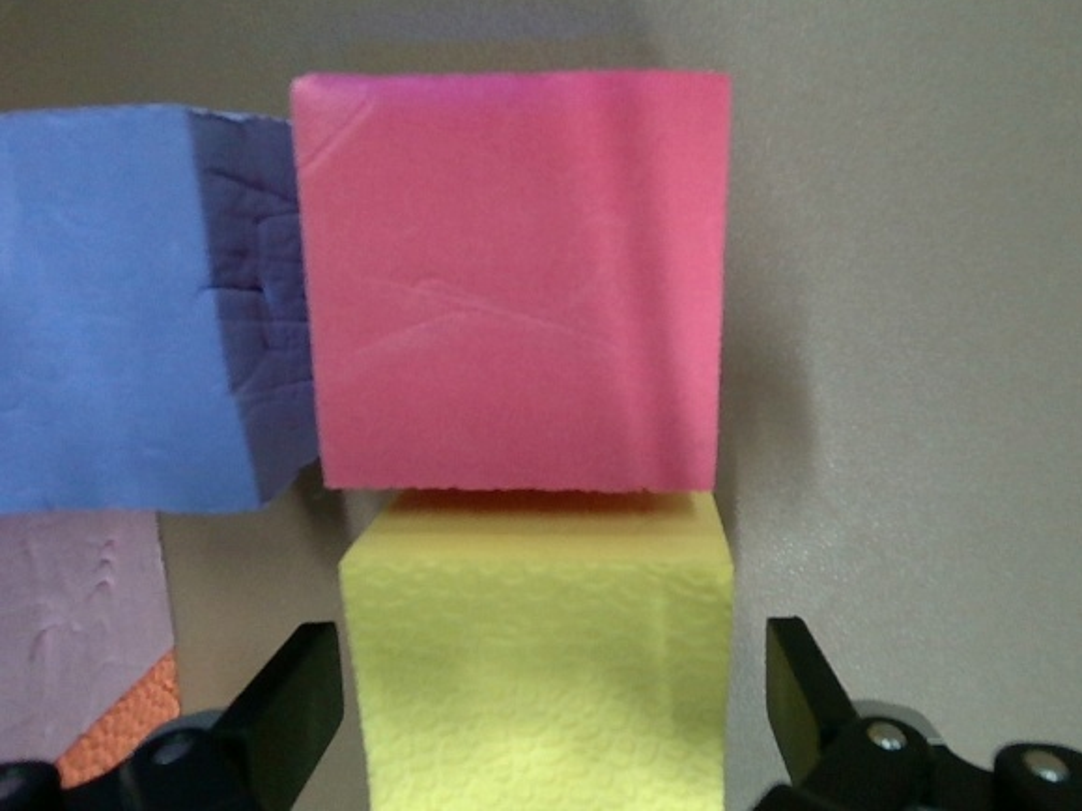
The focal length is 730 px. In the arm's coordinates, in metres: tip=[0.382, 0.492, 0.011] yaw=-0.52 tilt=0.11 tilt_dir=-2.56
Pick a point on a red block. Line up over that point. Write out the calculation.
Red block: pixel (514, 279)
Going straight down, the gripper lands at: (555, 628)
Gap right in the image ≈ 0.002 m
Gap up in the image ≈ 0.084 m
Image right, in the arm's axes = (cos(yaw), sin(yaw)) = (cos(-0.52), sin(-0.52)) = (0.868, -0.497)
Image up, in the arm's axes = (-sin(yaw), cos(yaw)) = (0.497, 0.868)
Move = gap right × image right + gap up × image up = 0.002 × (0.868, -0.497) + 0.084 × (0.497, 0.868) = (0.043, 0.072) m
Goal = tip + move = (0.382, 0.492) + (0.043, 0.072) = (0.425, 0.564) m
Length of the move = √(0.043² + 0.072²) = 0.084 m
Lined up already (within 0.02 m)? 0.084 ≥ 0.02, so no
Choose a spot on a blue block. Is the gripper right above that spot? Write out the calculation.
Blue block: pixel (120, 305)
Going straight down, the gripper lands at: (555, 628)
Gap right in the image ≈ -0.055 m
Gap up in the image ≈ 0.080 m
Image right, in the arm's axes = (cos(yaw), sin(yaw)) = (cos(-0.52), sin(-0.52)) = (0.868, -0.497)
Image up, in the arm's axes = (-sin(yaw), cos(yaw)) = (0.497, 0.868)
Move = gap right × image right + gap up × image up = -0.055 × (0.868, -0.497) + 0.080 × (0.497, 0.868) = (-0.008, 0.097) m
Goal = tip + move = (0.382, 0.492) + (-0.008, 0.097) = (0.374, 0.589) m
Length of the move = √((-0.008)² + 0.097²) = 0.097 m
Lined up (within 0.02 m)? 0.097 ≥ 0.02, so no
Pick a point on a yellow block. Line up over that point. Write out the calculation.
Yellow block: pixel (533, 660)
Going straight down, the gripper lands at: (555, 628)
Gap right in the image ≈ 0.002 m
Gap up in the image ≈ 0.027 m, after correcting for the viewing angle (in raw pixels, the point is below the landing spot)
Image right, in the arm's axes = (cos(yaw), sin(yaw)) = (cos(-0.52), sin(-0.52)) = (0.868, -0.497)
Image up, in the arm's axes = (-sin(yaw), cos(yaw)) = (0.497, 0.868)
Move = gap right × image right + gap up × image up = 0.002 × (0.868, -0.497) + 0.027 × (0.497, 0.868) = (0.015, 0.022) m
Goal = tip + move = (0.382, 0.492) + (0.015, 0.022) = (0.397, 0.514) m
Length of the move = √(0.015² + 0.022²) = 0.027 m
Lined up already (within 0.02 m)? 0.027 ≥ 0.02, so no
